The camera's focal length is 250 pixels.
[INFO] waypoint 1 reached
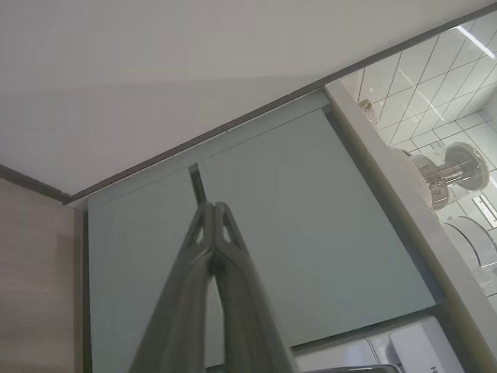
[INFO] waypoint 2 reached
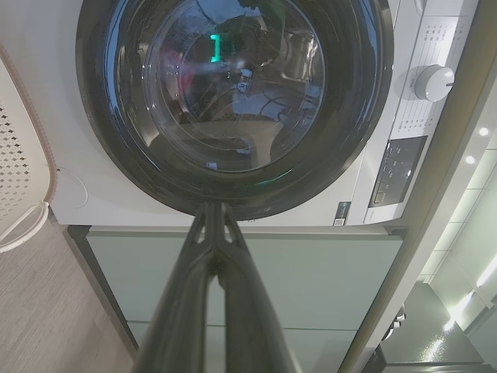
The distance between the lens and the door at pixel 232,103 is 457 mm.
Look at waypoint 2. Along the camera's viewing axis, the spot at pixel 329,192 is 534 mm out.
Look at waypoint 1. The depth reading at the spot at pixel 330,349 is 484 mm.
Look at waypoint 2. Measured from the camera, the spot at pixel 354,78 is 407 mm away.
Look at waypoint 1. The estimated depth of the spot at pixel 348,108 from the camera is 635 mm.
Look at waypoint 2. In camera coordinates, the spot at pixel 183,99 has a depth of 451 mm.
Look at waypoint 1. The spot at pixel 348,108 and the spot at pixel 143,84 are 479 mm apart.
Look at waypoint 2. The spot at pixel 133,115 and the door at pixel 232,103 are 174 mm apart.
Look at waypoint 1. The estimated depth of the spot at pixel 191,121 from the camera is 656 mm.
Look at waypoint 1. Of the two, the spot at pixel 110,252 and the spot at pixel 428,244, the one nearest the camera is the spot at pixel 428,244.
